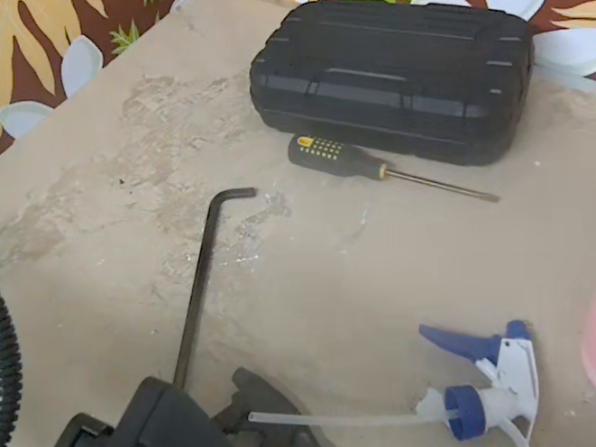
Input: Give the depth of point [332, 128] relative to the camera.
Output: Around 57 cm.
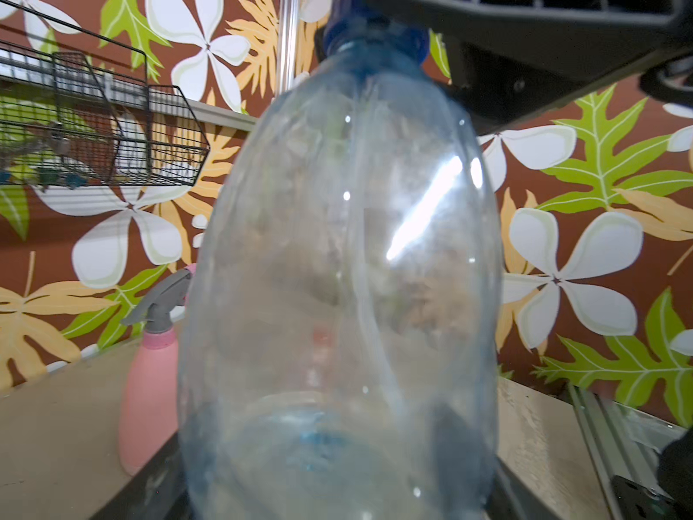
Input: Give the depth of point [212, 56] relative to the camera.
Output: Around 54 cm.
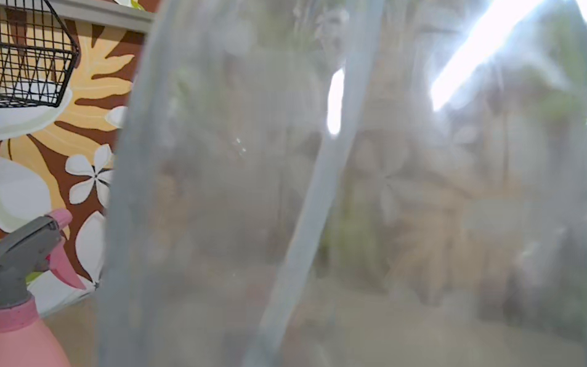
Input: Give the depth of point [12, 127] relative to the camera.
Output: Around 60 cm.
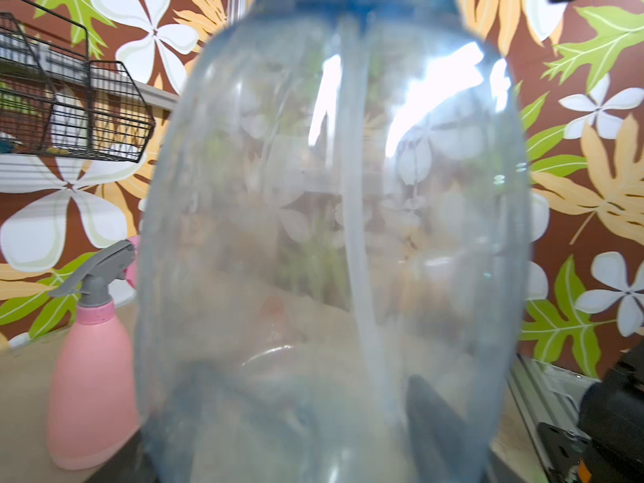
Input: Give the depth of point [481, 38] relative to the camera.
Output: Around 50 cm.
